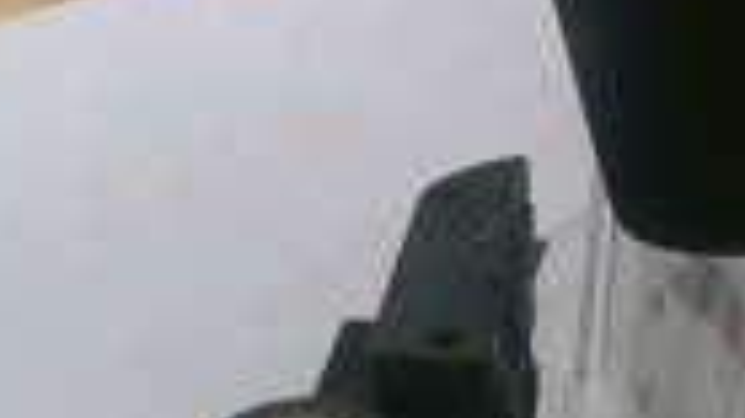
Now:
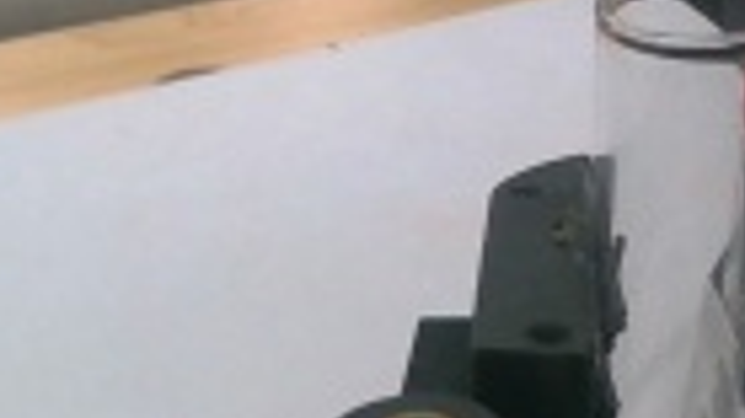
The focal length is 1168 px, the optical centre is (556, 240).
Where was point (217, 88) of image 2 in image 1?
[90, 8]
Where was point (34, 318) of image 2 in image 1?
out of view
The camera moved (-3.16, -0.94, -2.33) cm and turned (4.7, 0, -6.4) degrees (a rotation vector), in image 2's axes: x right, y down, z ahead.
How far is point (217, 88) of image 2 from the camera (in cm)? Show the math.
Same point in image 1: (90, 8)
Lens distortion: small
Without the rotation = (90, 8) rotated by (-4.7, 0, 6.4) degrees = (120, 57)
Parallax in x = 120 − 217 = -97 px
Pixels from centre = 120 − 556 = -436 px
Depth = (focal length × move right − pixels from centre × move ahead) ÷ parallax = (1168 × (-3.16) − (-436) × (-2.33)) ÷ (-97) = (-3690.88 − 1015.88) ÷ (-97) = -4706.76 ÷ (-97) = 48.5 cm
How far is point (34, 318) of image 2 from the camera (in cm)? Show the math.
Same point in image 1: out of view, so can't triangulate
Estimated depth ≈ 34.5 cm
